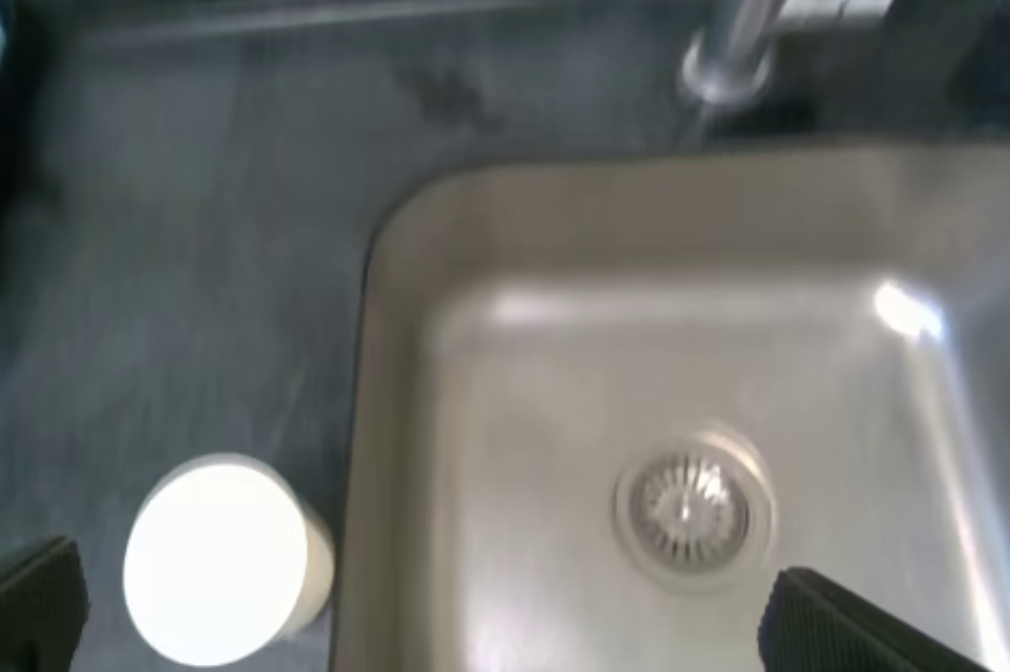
To decrease the gap between the white cup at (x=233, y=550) and the drain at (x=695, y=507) by moving only the white cup, do I sweep it left or right in the image? -> right
Going straight to the drain from the white cup, does the wrist move toward the image's right or left side? -> right
